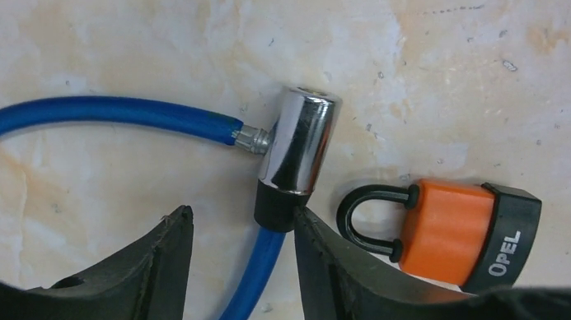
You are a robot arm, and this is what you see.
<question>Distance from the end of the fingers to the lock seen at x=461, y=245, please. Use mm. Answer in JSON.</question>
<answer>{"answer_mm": 88}</answer>
